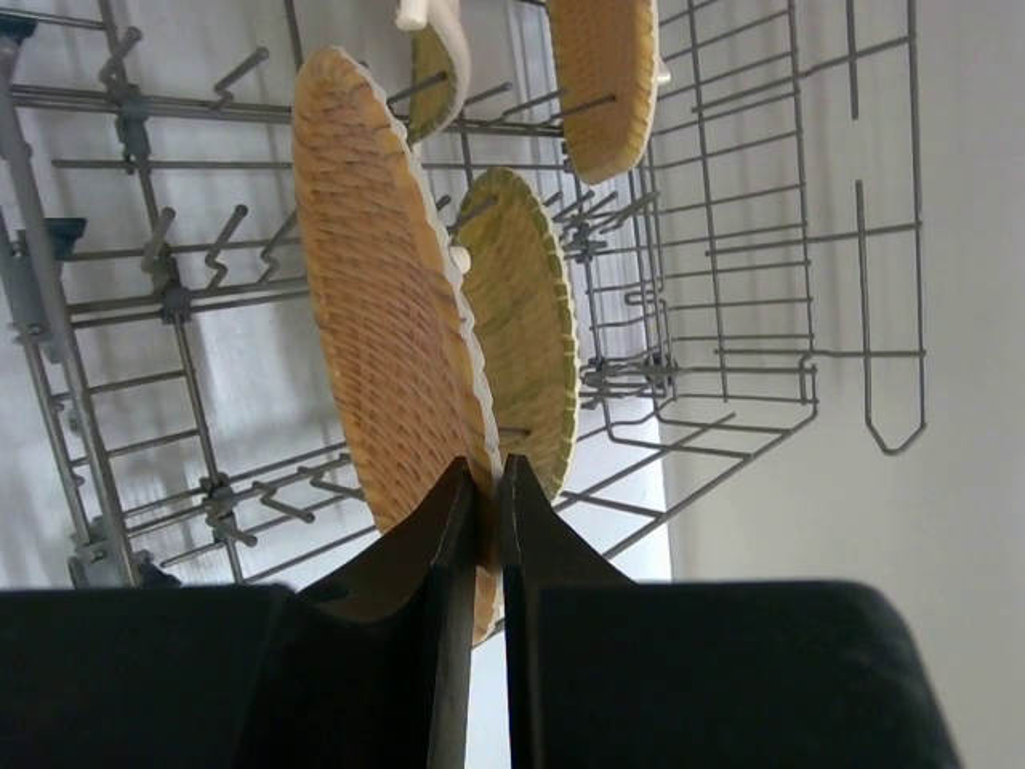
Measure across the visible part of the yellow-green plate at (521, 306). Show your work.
Physical size ≈ 15.4 cm
Edges: (490, 169), (563, 481)
Apparent size = √((563 - 490)² + (481 - 169)²) = 320 px
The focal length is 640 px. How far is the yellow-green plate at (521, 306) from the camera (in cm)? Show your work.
Distance = focal length · physical size / apparent size = 640 · 15.4 / 320 = 30.8 cm
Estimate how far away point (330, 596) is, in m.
0.070
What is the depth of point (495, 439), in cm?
13.3
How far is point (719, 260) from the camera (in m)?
0.544
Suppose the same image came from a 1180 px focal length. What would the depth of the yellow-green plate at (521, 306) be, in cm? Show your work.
Distance = focal length · physical size / apparent size = 1180 · 15.4 / 320 = 56.8 cm
